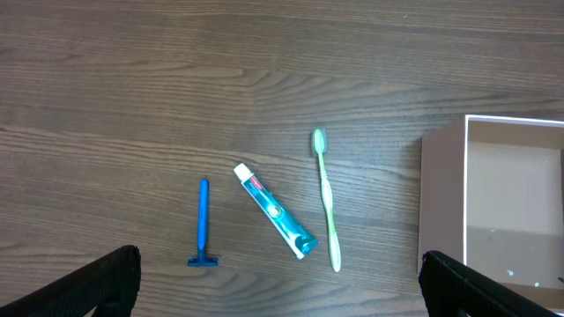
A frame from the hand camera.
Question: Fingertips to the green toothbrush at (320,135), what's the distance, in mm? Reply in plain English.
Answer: Straight-line range from the fingertips to the green toothbrush at (320,135): 296 millimeters.

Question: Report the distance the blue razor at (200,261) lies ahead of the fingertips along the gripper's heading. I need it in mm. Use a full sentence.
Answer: Counting only the direction the gripper points, the blue razor at (200,261) is ahead of the jaw tips by 202 millimeters.

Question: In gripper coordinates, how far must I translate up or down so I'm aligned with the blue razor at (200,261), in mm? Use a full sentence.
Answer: The up/down move of the end effector in its own frame that lines it up with the blue razor at (200,261) is 208 millimeters down.

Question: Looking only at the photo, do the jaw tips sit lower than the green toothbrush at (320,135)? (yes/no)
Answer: Yes.

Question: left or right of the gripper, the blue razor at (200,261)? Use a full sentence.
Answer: The blue razor at (200,261) lies to the gripper's left.

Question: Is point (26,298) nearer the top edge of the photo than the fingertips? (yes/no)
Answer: No.

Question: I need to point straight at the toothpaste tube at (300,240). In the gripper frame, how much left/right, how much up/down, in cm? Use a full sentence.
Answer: The in-plane displacement from the gripper axis to the toothpaste tube at (300,240) amounts to 2.3 centimeters to the right and 18.5 centimeters down.

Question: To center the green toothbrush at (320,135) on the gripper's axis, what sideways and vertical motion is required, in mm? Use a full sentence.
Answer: The in-plane displacement from the gripper axis to the green toothbrush at (320,135) amounts to 49 millimeters to the right and 66 millimeters down.

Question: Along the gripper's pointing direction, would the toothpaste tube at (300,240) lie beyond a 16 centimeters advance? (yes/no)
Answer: Yes.

